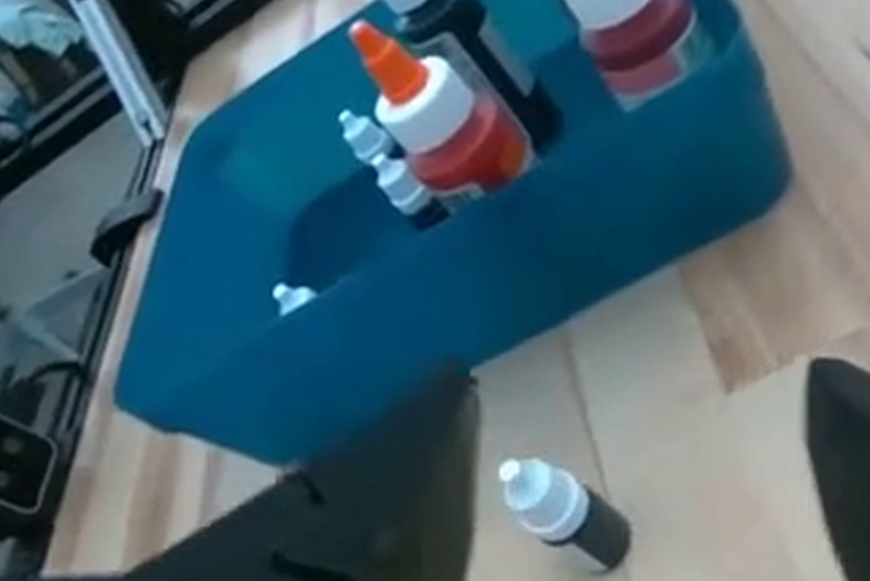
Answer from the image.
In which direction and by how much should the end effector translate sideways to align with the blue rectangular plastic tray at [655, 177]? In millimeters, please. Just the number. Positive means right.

18

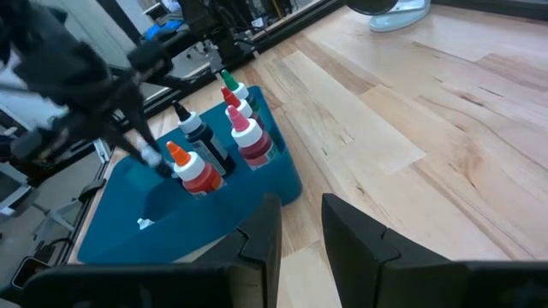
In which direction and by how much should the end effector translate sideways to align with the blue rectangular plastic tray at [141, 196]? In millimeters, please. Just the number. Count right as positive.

-216

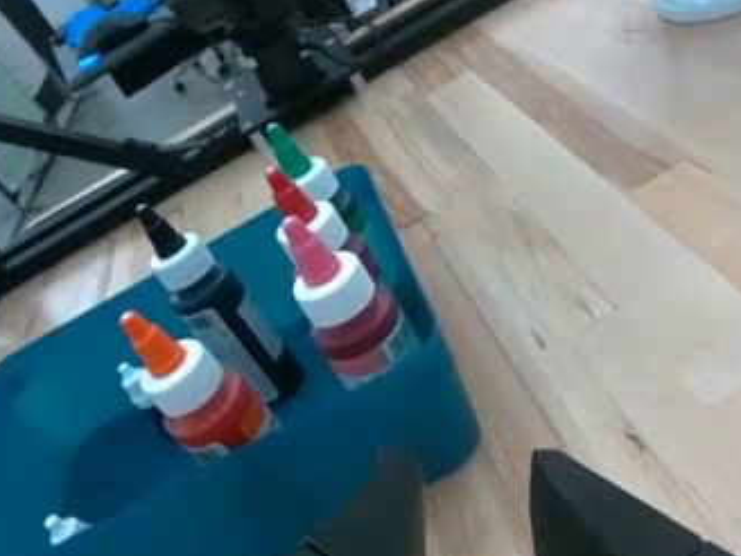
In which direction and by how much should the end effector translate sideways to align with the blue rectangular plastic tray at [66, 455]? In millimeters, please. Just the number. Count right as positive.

-210

